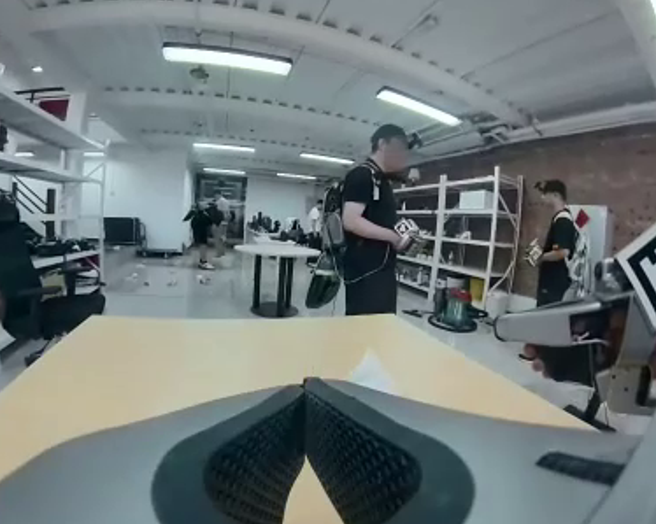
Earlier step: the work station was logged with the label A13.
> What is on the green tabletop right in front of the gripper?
The tabletop is yellowish tan, not green; a small white piece lies on it.
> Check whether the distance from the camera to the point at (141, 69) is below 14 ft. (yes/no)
yes
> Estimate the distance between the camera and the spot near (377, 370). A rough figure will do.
1 ft
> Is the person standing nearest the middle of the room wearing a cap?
Yes, a dark cap.
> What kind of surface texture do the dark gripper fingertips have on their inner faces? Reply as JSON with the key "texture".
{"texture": "textured grid"}
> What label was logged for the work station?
The work station was logged with the label A13.
